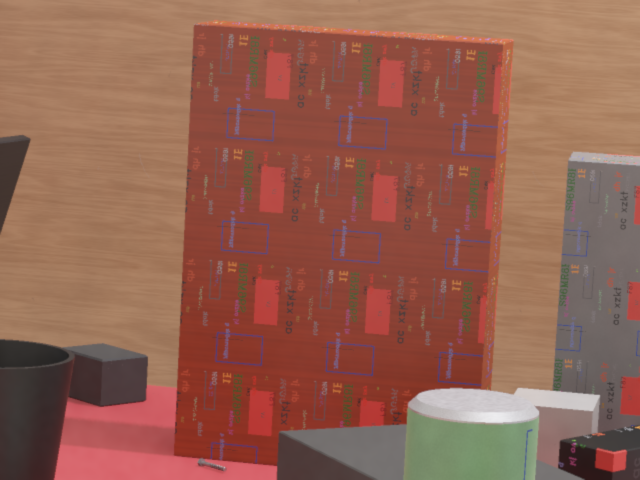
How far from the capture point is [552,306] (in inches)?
78.28

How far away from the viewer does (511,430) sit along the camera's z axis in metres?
1.20

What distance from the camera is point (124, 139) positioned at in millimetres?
2056

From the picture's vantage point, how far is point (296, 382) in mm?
1580

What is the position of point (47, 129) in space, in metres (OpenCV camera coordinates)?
(-0.232, -0.094, 2.071)

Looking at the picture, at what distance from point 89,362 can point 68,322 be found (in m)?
0.34

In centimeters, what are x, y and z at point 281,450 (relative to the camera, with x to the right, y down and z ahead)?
(-2.3, 12.3, 142.4)

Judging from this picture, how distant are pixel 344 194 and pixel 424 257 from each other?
0.07 meters

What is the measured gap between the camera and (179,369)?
1594mm

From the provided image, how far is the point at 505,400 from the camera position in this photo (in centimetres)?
122.7

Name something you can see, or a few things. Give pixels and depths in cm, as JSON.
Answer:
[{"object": "block", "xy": [108, 375], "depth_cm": 174.2}]

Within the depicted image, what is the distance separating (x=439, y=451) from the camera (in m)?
1.20

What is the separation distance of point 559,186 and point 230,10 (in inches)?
12.20

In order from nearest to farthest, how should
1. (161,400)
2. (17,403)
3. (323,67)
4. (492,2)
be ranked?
(17,403) → (323,67) → (161,400) → (492,2)

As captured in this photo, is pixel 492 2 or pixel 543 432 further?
pixel 492 2

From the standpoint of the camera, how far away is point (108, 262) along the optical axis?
2.07 meters

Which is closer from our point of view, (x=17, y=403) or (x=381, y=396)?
(x=17, y=403)

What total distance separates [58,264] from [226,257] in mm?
531
